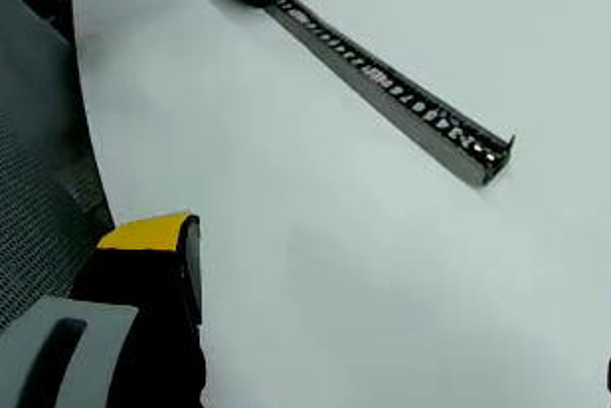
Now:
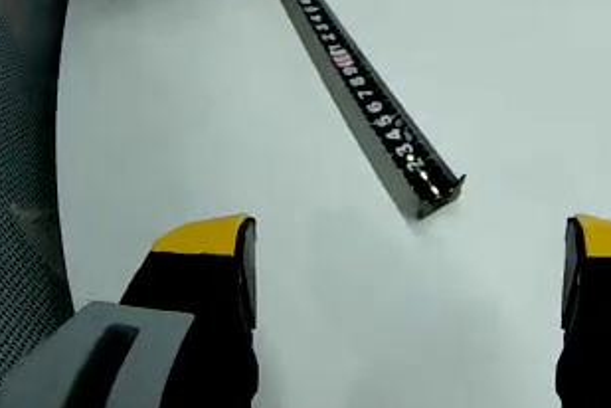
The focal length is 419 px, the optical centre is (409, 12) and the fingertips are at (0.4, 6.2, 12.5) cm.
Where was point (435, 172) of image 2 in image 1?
[487, 142]
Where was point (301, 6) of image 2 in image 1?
[325, 43]
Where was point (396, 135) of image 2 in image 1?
[444, 124]
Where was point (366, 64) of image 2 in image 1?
[399, 75]
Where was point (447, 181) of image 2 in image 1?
[498, 146]
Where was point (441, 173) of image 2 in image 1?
[491, 141]
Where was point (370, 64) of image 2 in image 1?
[402, 74]
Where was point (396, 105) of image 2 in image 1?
[436, 101]
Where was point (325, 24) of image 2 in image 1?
[350, 52]
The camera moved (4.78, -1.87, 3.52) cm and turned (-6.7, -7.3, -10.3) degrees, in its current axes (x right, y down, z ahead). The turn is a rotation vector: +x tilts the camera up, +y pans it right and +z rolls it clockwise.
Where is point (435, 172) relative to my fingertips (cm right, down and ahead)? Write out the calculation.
Same point in image 1: (487, 142)
Lens distortion: small
Without the rotation = (487, 142) rotated by (6.7, 7.3, 10.3) degrees = (520, 109)
Shift in x = 520 - 435 = 85 px
Pixels from centre = 520 - 409 = 111 px
Depth = (focal length · move right - pixels from centre · move ahead) / shift = (419 · 4.78 - 111 · 3.52) / 85 = (2002.82 - 390.72) / 85 = 1612.1 / 85 = 19.0 cm
Right of the camera ≈ 1.2 cm
Down from the camera ≈ 7.6 cm
Offset = (right, down, depth) - fingertips = (1.2, 7.6, 19.0) - (0.4, 6.2, 12.5) = (0.8, 1.4, 6.5) cm
Between the fingers? no
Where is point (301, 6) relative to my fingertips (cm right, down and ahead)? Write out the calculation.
Same point in image 1: (325, 43)
Lens distortion: small
Without the rotation = (325, 43) rotated by (6.7, 7.3, 10.3) degrees = (379, -16)
Shift in x = 379 - 301 = 78 px
Pixels from centre = 379 - 409 = -30 px
Depth = (focal length · move right - pixels from centre · move ahead) / shift = (419 · 4.78 - (-30) · 3.52) / 78 = (2002.82 - (-105.6)) / 78 = 2108.42 / 78 = 27.0 cm
Right of the camera ≈ -7.2 cm
Down from the camera ≈ -0.4 cm
Offset = (right, down, depth) - fingertips = (-7.2, -0.4, 27.0) - (0.4, 6.2, 12.5) = (-7.6, -6.6, 14.5) cm
Between the fingers? no
